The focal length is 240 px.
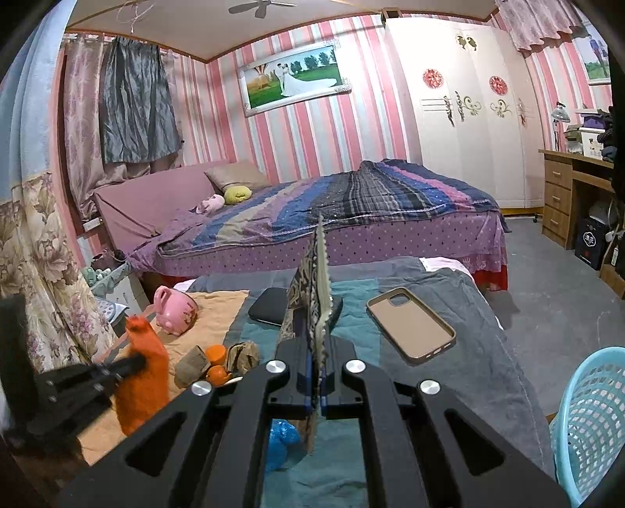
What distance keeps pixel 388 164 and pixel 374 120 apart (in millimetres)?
565

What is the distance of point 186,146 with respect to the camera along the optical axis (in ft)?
7.14

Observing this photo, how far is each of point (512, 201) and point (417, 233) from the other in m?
1.95

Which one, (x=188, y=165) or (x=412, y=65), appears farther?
(x=188, y=165)

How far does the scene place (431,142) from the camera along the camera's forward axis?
5.967 ft

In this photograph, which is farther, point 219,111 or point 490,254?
point 219,111

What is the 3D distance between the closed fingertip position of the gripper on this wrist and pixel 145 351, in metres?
0.18

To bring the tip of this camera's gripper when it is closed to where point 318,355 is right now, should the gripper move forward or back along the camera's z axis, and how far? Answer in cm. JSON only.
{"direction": "back", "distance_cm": 3.8}

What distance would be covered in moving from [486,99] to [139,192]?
3.20 m

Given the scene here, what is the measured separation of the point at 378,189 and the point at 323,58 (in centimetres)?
221.7

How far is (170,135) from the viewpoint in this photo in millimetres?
1766

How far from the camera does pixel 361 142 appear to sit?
8.227ft

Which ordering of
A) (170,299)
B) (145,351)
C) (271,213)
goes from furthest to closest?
(271,213) > (170,299) > (145,351)

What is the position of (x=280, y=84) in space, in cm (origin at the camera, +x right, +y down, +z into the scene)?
(-39.2, -208.2, 234.8)

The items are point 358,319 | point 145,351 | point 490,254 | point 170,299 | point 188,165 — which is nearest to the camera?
point 145,351

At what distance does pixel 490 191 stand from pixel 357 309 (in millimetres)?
2332

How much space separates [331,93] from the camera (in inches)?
90.70

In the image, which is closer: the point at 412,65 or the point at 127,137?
the point at 127,137

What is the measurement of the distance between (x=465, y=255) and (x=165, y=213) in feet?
6.87

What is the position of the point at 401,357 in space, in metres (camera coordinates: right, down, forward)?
(0.107, 0.123, 0.261)

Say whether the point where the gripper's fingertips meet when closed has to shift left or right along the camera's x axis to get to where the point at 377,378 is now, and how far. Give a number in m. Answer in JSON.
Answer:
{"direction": "right", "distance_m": 0.020}

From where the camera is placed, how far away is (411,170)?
173.7cm

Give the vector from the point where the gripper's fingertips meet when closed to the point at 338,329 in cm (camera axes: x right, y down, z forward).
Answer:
(3.5, 7.0, 21.3)

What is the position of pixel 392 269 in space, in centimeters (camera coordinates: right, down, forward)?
(14.9, 2.5, 43.7)

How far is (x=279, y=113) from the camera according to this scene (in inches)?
99.24

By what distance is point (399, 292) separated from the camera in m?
0.38

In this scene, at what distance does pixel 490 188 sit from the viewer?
5.971ft
